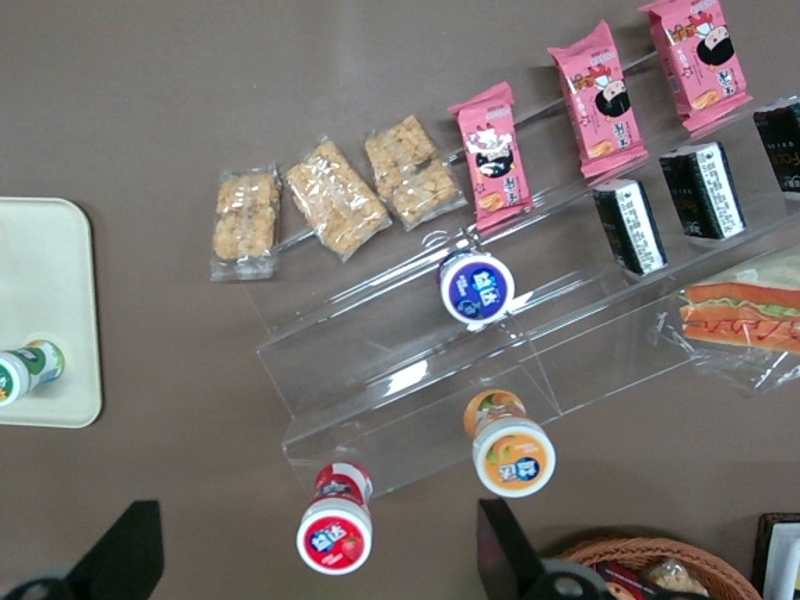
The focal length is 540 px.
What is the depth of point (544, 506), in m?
0.627
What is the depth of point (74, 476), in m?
0.656
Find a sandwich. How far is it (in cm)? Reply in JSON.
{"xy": [746, 305], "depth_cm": 37.2}
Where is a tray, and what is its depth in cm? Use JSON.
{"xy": [27, 290], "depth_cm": 61.2}
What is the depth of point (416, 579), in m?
0.655
